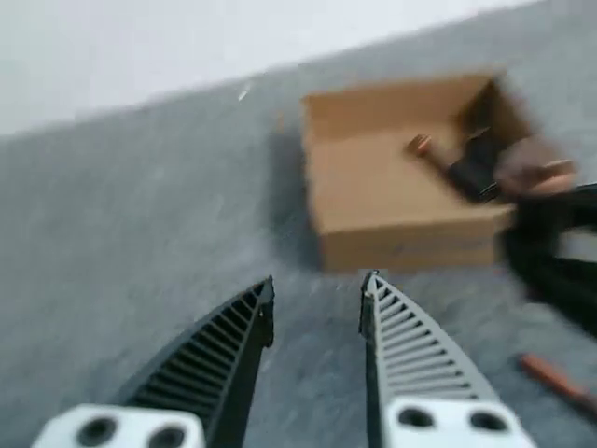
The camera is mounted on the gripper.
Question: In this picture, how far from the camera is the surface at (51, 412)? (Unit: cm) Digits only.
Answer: 24.6

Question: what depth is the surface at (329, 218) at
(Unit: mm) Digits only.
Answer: 312

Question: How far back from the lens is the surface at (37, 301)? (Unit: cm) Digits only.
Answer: 30.3

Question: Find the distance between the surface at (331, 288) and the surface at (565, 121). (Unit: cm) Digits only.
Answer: 24.9

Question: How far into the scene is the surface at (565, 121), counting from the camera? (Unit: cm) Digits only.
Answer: 35.1

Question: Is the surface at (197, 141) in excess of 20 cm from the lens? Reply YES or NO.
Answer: YES

